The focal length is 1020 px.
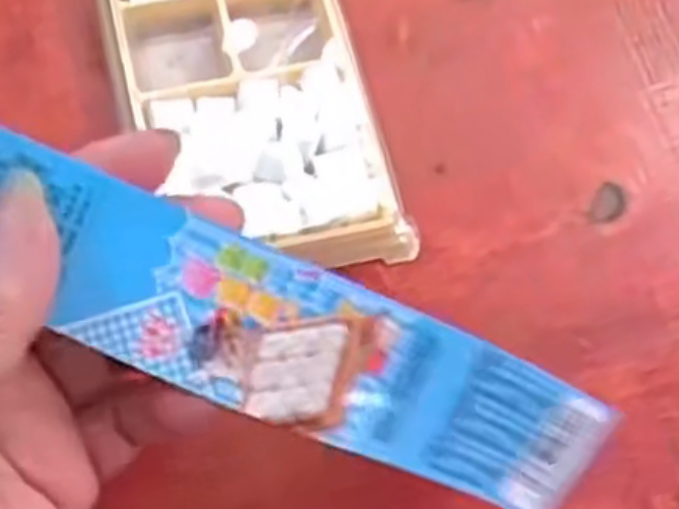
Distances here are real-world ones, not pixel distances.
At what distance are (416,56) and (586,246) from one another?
81 millimetres

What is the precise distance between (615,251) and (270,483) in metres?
0.125

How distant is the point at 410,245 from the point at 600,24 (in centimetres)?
10.5

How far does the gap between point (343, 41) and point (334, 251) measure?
0.236 feet

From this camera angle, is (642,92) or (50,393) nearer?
(50,393)

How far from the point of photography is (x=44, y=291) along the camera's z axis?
208mm

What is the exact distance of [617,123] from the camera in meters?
0.332

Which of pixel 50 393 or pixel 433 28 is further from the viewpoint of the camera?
pixel 433 28

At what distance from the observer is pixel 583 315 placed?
307 mm

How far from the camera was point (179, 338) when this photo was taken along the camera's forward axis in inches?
8.92

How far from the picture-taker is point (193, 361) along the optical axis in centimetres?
22.8

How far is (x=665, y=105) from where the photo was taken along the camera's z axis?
33.6cm

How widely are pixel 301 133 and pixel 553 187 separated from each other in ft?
0.261

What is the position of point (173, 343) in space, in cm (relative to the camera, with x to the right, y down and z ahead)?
(-3.7, 2.0, 22.7)

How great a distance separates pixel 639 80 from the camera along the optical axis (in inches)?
13.33

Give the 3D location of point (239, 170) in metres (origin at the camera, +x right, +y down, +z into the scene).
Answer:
(-0.030, -0.025, 0.301)

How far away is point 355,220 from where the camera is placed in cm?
30.1

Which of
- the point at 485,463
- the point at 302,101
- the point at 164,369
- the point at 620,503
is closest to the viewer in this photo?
the point at 164,369

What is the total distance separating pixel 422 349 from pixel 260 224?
73mm

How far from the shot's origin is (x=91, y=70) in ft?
1.061

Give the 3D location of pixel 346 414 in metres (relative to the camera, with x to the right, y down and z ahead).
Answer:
(0.002, 0.038, 0.244)

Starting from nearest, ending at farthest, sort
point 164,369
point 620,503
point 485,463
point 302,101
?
point 164,369 < point 485,463 < point 620,503 < point 302,101
